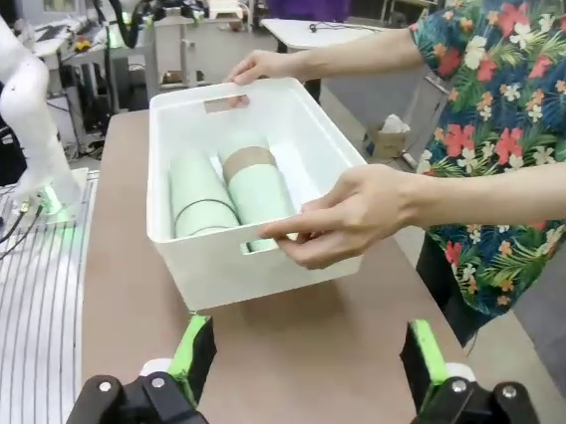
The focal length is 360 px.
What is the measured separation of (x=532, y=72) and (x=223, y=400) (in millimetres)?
677

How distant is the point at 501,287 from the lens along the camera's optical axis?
596 mm

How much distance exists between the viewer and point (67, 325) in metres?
0.634

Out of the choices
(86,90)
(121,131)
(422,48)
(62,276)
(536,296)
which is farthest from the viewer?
(86,90)

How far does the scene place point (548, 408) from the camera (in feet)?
3.968

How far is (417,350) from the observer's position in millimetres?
110

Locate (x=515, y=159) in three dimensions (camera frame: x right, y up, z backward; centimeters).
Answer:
(38.1, 8.7, -49.5)

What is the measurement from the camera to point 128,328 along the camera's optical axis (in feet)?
1.672

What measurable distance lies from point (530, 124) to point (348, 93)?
10.657 ft

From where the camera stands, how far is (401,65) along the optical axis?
0.656 m

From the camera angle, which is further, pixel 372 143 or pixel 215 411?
pixel 372 143

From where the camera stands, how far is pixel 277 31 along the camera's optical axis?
192.9 cm

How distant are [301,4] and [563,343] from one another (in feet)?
8.843

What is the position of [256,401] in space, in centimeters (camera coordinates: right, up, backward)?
(-3.7, -26.3, -44.6)

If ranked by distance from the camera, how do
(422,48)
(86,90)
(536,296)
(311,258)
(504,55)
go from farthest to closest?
(86,90) → (536,296) → (422,48) → (504,55) → (311,258)

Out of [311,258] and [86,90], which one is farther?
[86,90]

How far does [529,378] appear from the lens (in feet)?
4.426

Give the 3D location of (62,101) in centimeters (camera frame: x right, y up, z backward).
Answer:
(-160.2, 81.0, -216.1)

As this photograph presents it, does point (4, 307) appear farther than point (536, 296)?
No

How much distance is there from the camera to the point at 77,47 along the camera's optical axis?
196.4cm

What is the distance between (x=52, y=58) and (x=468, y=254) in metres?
2.823

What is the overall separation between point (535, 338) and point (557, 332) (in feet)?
0.657

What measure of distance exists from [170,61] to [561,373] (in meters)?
4.532
